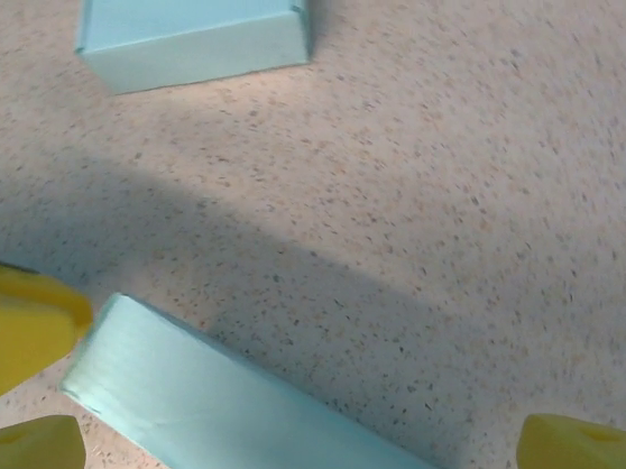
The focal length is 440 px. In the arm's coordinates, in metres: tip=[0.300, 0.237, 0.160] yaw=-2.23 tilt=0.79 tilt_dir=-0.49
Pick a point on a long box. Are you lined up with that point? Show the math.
Long box: at (268, 438)
Going straight down, the gripper lands at: (322, 431)
Error right in the picture ≈ -0.016 m
Error up in the picture ≈ -0.002 m
Picture right, in the arm's axes = (cos(yaw), sin(yaw)) = (cos(-2.23), sin(-2.23)) = (-0.612, -0.790)
Picture up, in the arm's axes = (-sin(yaw), cos(yaw)) = (0.790, -0.612)
Move = error right * picture right + error up * picture up = -0.016 * (-0.612, -0.790) + (-0.002) * (0.790, -0.612) = (0.008, 0.014) m
Goal = tip + move = (0.300, 0.237) + (0.008, 0.014) = (0.308, 0.251) m
Length of the move = sqrt(0.008^2 + 0.014^2) = 0.016 m
Lined up (within 0.02 m)? 0.016 < 0.02, so yes
